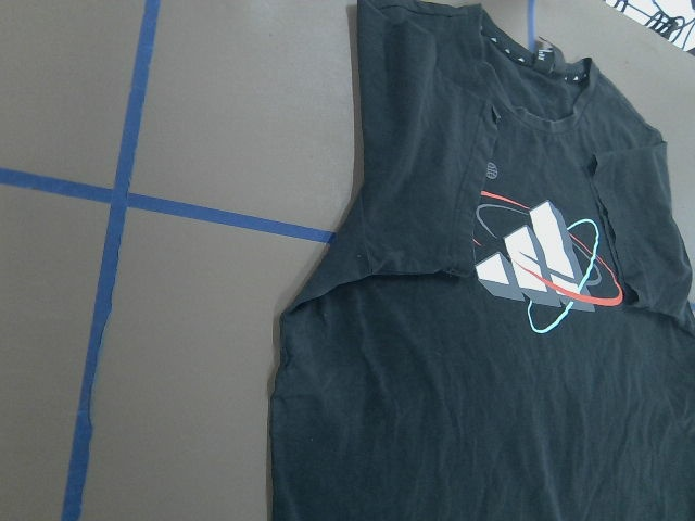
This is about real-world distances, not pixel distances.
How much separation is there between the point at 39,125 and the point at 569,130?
0.521 metres

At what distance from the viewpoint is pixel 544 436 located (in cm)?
46.9

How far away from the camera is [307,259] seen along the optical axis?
393mm

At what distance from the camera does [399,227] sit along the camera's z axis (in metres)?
0.432

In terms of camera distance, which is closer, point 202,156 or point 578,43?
point 202,156

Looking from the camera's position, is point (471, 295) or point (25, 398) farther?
point (471, 295)

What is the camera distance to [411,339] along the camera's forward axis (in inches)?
16.55

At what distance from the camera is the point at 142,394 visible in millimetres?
318

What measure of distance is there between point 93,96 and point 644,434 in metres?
0.606

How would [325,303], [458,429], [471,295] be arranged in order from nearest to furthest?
[325,303], [458,429], [471,295]

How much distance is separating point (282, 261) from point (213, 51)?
0.168m

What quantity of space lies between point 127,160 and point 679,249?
61.6 cm

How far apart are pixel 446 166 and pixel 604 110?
0.282m

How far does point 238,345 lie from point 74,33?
0.784 ft

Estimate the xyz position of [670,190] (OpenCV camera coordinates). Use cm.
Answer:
(42.2, -9.6, 66.0)

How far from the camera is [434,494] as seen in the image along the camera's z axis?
0.401 m

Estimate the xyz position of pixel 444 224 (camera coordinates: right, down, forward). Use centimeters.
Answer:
(8.8, -3.6, 45.9)

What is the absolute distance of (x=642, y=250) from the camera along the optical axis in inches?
23.35

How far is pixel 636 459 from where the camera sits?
1.729ft

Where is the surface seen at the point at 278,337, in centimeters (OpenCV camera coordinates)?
(-5.1, 5.4, 36.9)

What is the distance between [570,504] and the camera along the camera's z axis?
0.470 meters

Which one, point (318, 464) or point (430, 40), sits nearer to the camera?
point (318, 464)

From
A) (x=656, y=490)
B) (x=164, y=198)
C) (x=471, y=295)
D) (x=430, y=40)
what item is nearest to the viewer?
(x=164, y=198)
